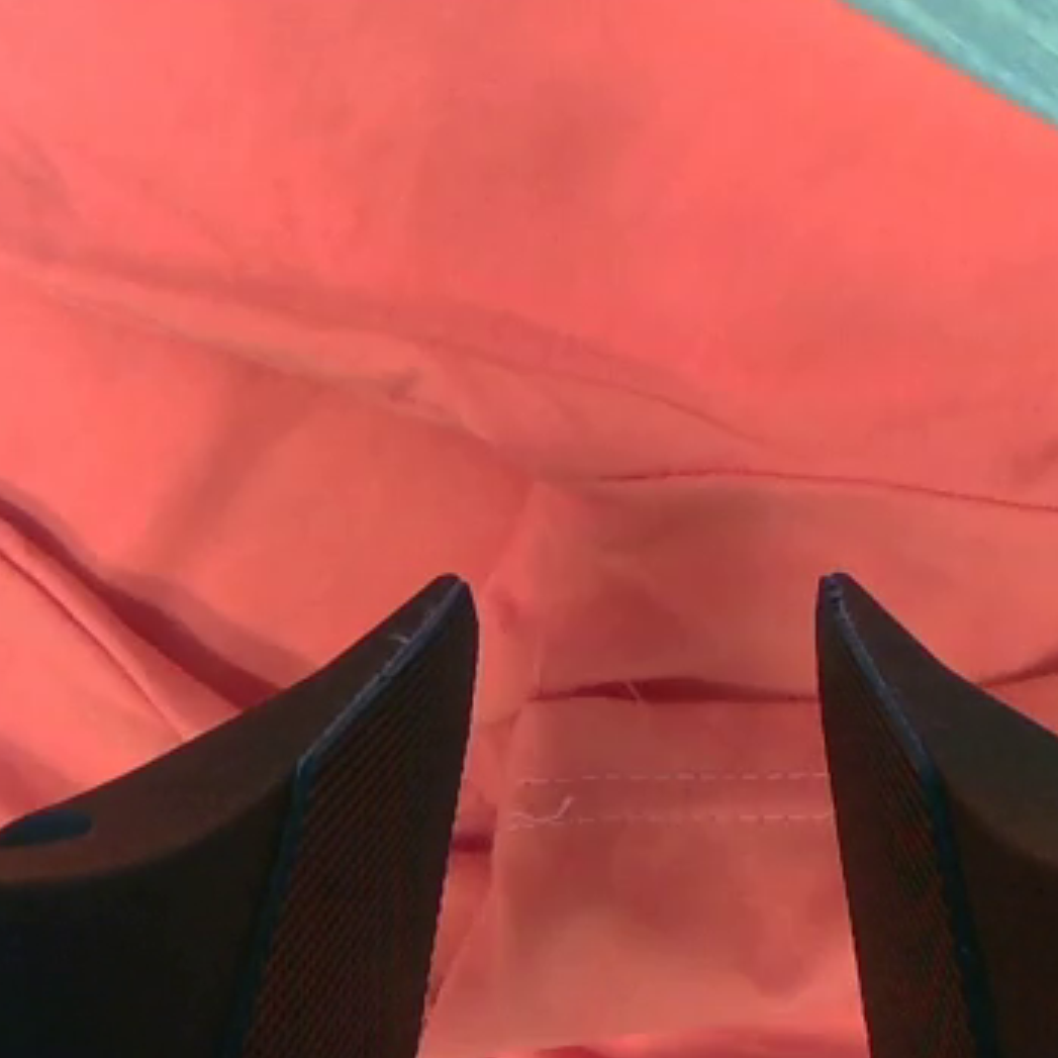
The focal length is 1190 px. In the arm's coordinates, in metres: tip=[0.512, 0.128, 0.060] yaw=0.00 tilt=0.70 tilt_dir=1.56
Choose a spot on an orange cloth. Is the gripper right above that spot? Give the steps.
Orange cloth: pixel (277, 195)
Spot straight below the gripper: (644, 539)
Error right in the image: about -0.054 m
Error up in the image: about 0.052 m
Image right, in the arm's axes = (cos(yaw), sin(yaw)) = (cos(0.00), sin(0.00)) = (1.000, 0.000)
Image up, in the arm's axes = (-sin(yaw), cos(yaw)) = (0.000, 1.000)
Move = error right * image right + error up * image up = -0.054 * (1.000, 0.000) + 0.052 * (0.000, 1.000) = (-0.054, 0.052) m
Goal = tip + move = (0.512, 0.128) + (-0.054, 0.052) = (0.458, 0.180) m
Distance to move = sqrt((-0.054)^2 + 0.052^2) = 0.075 m
Lined up (within 0.02 m)? 0.075 >= 0.02, so no
